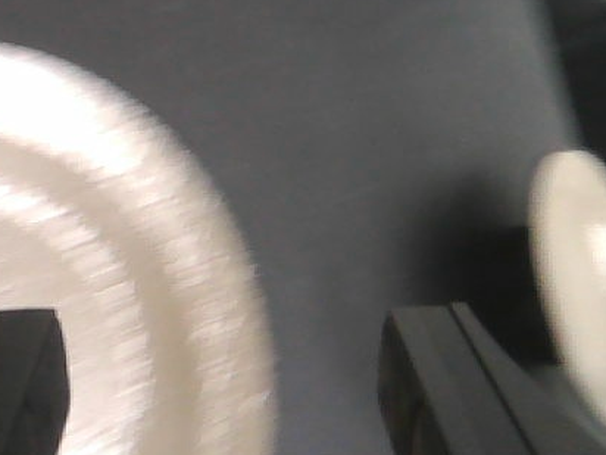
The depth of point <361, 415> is 16.9 in.
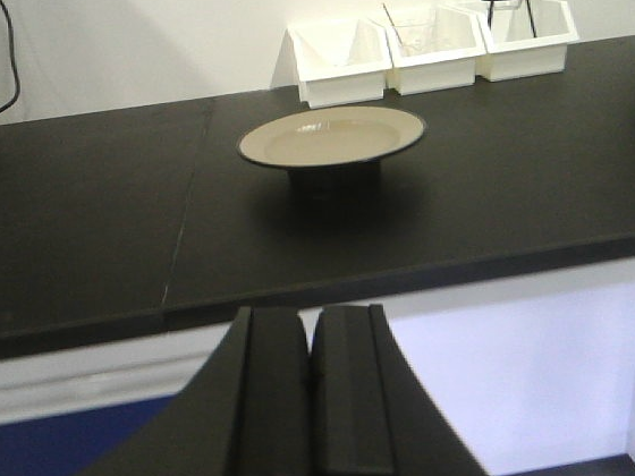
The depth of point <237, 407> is 3.4 in.
